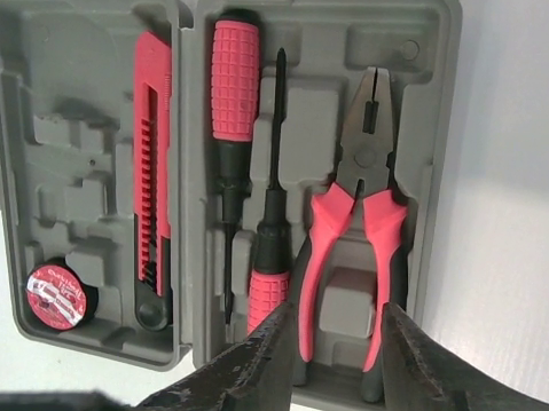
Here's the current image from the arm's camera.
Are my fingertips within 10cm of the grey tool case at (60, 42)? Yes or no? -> no
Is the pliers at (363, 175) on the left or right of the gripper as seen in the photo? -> right
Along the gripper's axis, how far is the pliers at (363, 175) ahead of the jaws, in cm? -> 7.7cm
